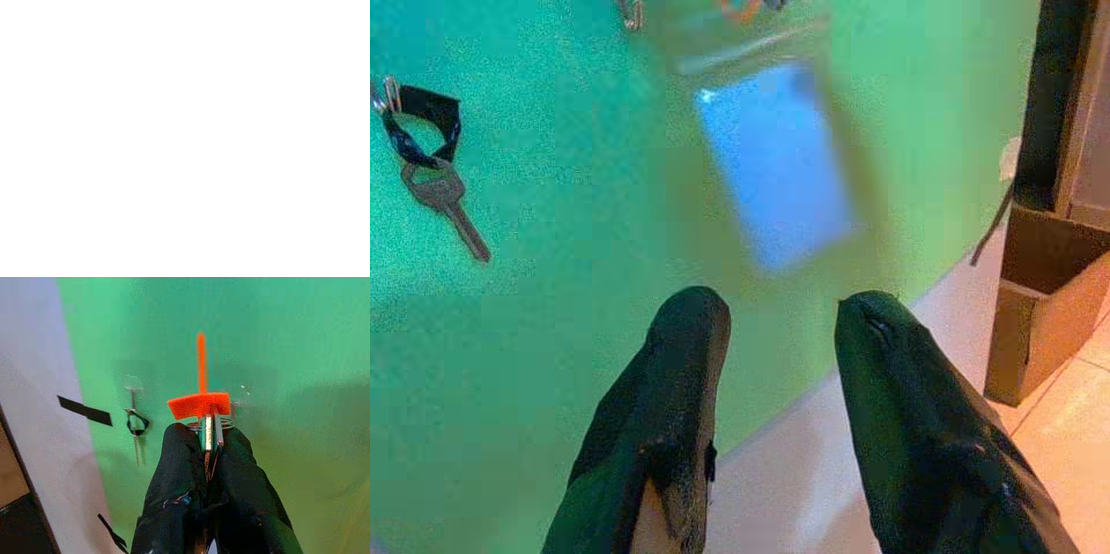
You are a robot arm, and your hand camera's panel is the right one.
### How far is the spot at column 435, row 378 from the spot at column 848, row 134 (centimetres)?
My estimate is 25.4cm.

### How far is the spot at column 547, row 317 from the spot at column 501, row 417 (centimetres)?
My estimate is 5.0cm.

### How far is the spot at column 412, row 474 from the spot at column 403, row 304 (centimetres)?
My estimate is 7.7cm.

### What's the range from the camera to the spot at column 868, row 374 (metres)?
Roughly 0.080m from the viewpoint.

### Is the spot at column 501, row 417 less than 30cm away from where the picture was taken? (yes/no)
yes

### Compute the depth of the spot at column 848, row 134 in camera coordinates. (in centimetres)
Roughly 29.6cm.

